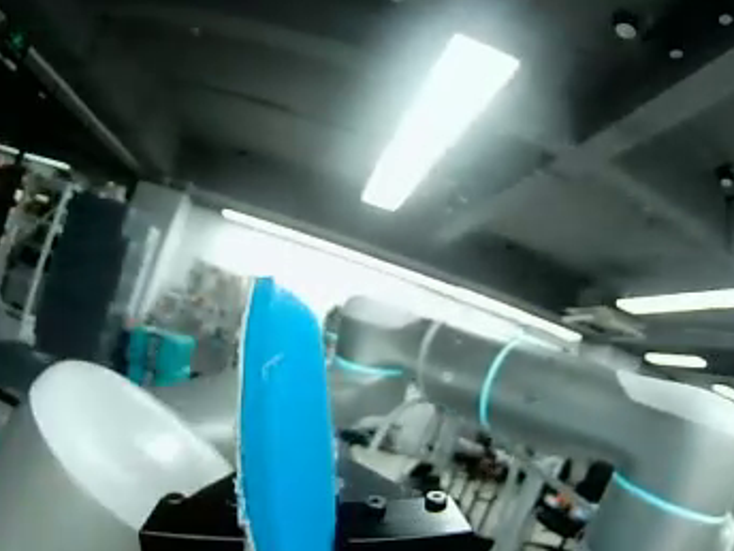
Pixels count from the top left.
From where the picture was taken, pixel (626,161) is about 2.8m away.
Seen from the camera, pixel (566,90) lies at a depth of 2.7m.
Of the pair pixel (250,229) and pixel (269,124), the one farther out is pixel (250,229).
